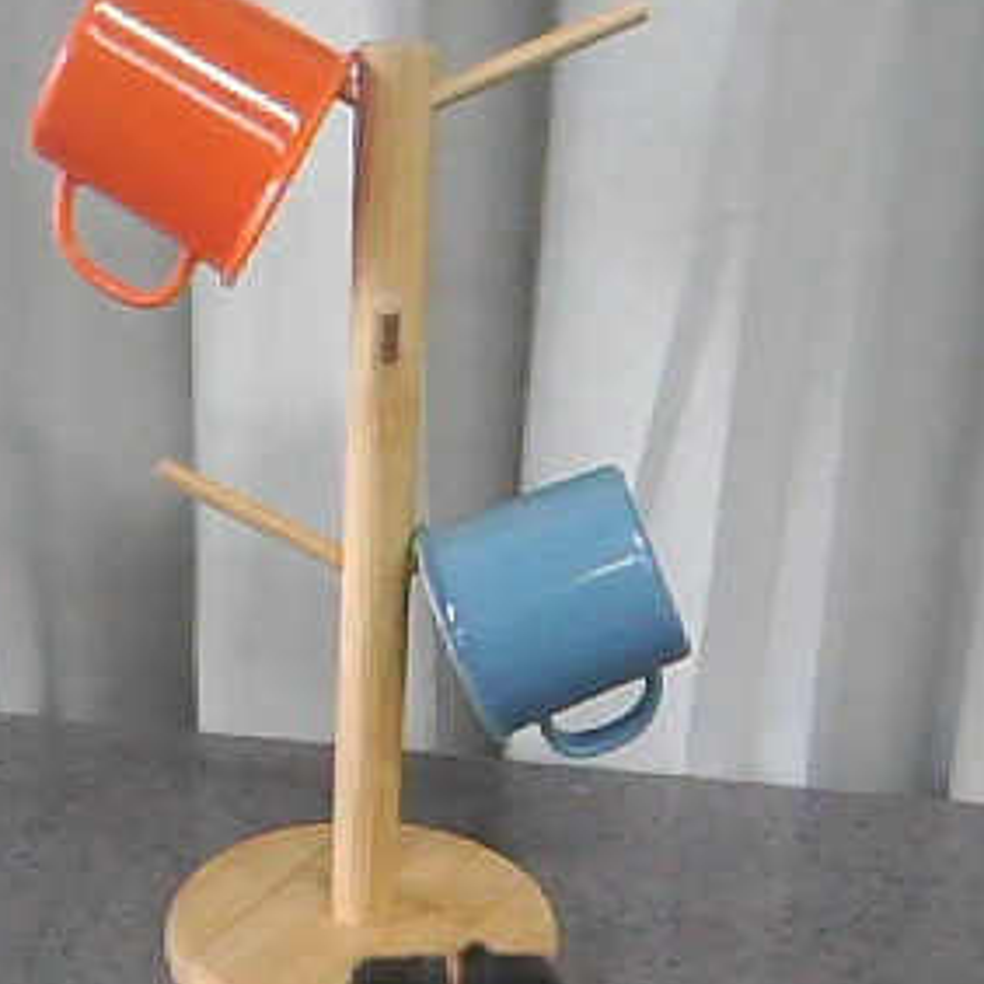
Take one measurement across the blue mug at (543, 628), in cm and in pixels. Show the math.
Physical span ≈ 6.6 cm
Opposite edges: (453, 665), (661, 582)
Apparent span = sqrt((661 - 453)^2 + (665 - 582)^2) = 224 px
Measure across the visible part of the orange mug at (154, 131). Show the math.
Physical span ≈ 6.9 cm
Opposite edges: (50, 73), (279, 201)
Apparent span = sqrt((279 - 50)^2 + (201 - 73)^2) = 262 px
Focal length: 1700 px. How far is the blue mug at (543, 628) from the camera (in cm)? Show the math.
Distance = focal length * physical span / apparent span = 1700 * 6.6 / 224 = 50.1 cm
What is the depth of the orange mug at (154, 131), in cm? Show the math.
Distance = focal length * physical span / apparent span = 1700 * 6.9 / 262 = 44.8 cm
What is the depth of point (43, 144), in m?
0.477
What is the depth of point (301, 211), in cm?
65.0
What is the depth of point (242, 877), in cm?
59.5
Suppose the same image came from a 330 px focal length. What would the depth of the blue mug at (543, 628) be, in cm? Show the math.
Distance = focal length * physical span / apparent span = 330 * 6.6 / 224 = 9.7 cm
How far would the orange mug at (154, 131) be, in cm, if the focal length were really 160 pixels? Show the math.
Distance = focal length * physical span / apparent span = 160 * 6.9 / 262 = 4.2 cm
